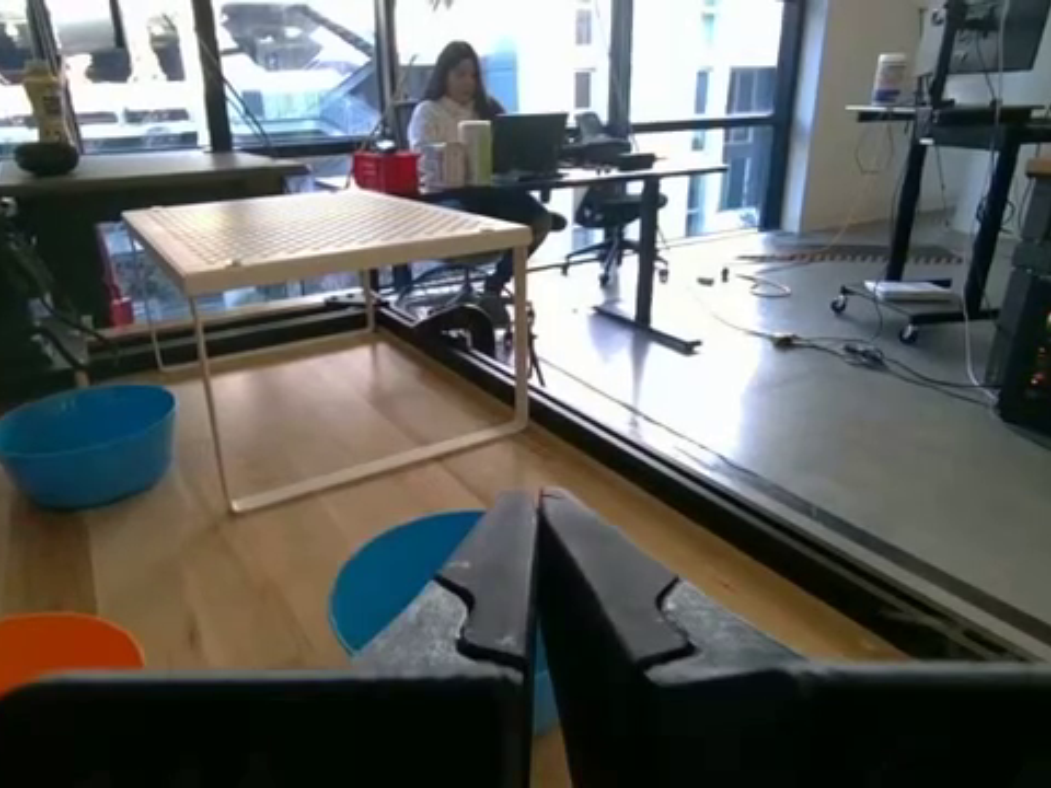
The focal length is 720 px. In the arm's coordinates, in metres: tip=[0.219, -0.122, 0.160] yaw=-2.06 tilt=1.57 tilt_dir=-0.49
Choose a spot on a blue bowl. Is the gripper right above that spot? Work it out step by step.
Blue bowl: pixel (93, 458)
Where the gripper would land: below the picture
Error right in the picture ≈ -0.250 m
Error up in the picture ≈ 0.302 m
Picture right, in the arm's axes = (cos(yaw), sin(yaw)) = (cos(-2.06), sin(-2.06)) = (-0.470, -0.883)
Picture up, in the arm's axes = (-sin(yaw), cos(yaw)) = (0.883, -0.470)
Move = error right × picture right + error up × picture up = -0.250 × (-0.470, -0.883) + 0.302 × (0.883, -0.470) = (0.384, 0.079) m
Target = tip + move = (0.219, -0.122) + (0.384, 0.079) = (0.603, -0.043) m
Length of the move = √(0.384² + 0.079²) = 0.392 m
Lined up (within 0.02 m)? 0.392 ≥ 0.02, so no
